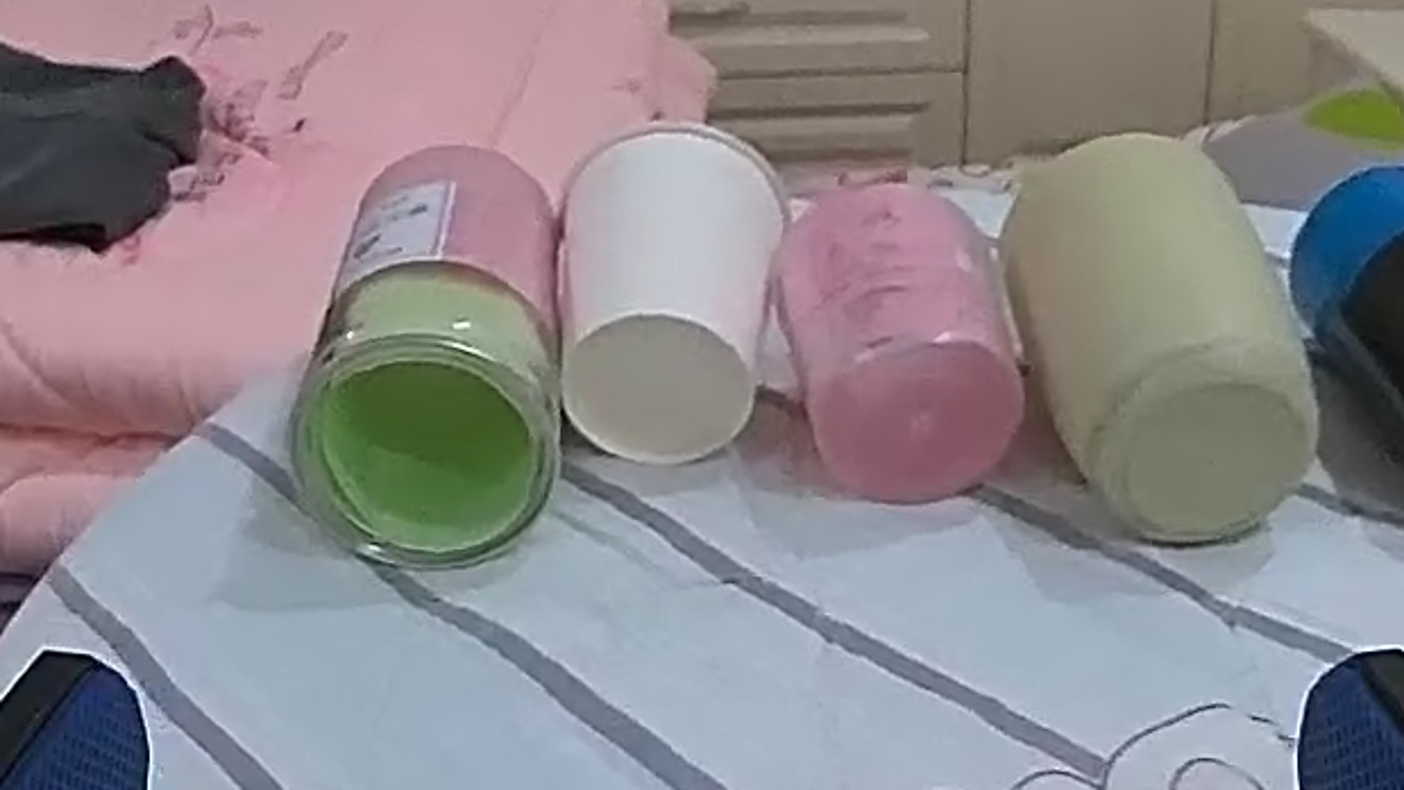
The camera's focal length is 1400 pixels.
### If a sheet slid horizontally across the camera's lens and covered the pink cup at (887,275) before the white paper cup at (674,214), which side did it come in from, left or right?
right

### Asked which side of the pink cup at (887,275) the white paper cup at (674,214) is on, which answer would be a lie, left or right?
right

